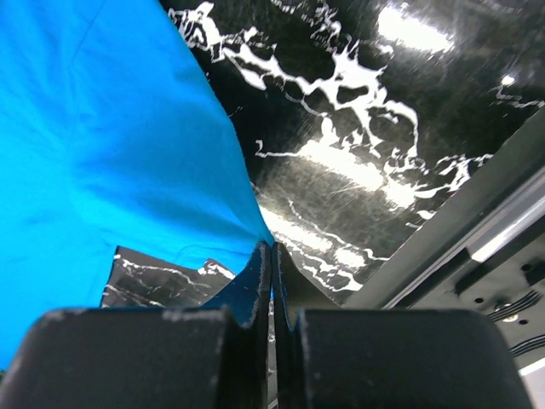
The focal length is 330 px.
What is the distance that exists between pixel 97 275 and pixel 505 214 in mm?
347

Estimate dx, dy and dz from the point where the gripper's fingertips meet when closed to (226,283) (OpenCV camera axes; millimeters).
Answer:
(-42, 47, 145)

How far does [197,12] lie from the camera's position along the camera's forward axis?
174mm

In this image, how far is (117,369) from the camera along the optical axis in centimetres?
3.1

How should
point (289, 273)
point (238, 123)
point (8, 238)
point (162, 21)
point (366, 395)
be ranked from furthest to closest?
point (8, 238), point (238, 123), point (162, 21), point (289, 273), point (366, 395)

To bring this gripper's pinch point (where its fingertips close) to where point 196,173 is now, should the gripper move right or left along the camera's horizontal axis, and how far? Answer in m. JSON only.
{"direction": "left", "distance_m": 0.050}

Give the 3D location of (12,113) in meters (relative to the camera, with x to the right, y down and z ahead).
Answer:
(-0.184, -0.066, 0.230)

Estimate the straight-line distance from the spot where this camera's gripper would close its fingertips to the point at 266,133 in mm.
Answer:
87

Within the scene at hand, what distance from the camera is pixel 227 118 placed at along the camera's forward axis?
19.8 centimetres

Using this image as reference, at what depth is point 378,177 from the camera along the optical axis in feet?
0.689

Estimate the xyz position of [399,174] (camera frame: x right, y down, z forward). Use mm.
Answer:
(77, -21, 206)

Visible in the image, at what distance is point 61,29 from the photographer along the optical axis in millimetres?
192

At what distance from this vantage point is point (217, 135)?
20.2 centimetres

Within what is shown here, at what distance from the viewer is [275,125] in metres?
0.203

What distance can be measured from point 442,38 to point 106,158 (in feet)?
0.699

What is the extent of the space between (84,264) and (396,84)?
30.6cm

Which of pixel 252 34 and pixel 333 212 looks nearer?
pixel 252 34

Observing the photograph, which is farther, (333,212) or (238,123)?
(333,212)

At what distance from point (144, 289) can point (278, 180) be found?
0.188m

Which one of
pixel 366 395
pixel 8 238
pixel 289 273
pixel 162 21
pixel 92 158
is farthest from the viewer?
pixel 8 238

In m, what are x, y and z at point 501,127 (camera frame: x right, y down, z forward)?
(0.123, -0.044, 0.180)

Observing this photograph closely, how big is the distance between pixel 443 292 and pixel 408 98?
6.11 inches

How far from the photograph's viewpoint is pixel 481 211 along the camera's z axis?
229 mm

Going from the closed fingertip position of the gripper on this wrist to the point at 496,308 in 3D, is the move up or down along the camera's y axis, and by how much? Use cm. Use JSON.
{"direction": "down", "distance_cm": 5.3}

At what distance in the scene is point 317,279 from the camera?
271 millimetres

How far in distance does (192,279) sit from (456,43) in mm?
258
